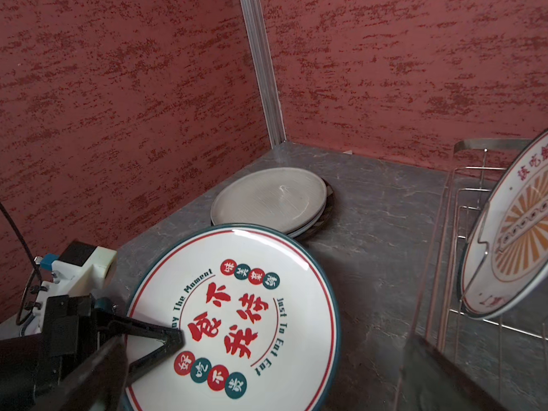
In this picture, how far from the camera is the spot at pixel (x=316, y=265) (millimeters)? 287 millimeters.
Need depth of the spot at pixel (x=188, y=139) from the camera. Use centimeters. 65.4 centimeters.
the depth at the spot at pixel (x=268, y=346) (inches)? 10.3 inches.
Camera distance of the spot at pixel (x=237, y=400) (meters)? 0.237 meters.
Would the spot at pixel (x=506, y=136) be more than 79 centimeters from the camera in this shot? No.
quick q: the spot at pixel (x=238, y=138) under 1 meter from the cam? Yes.
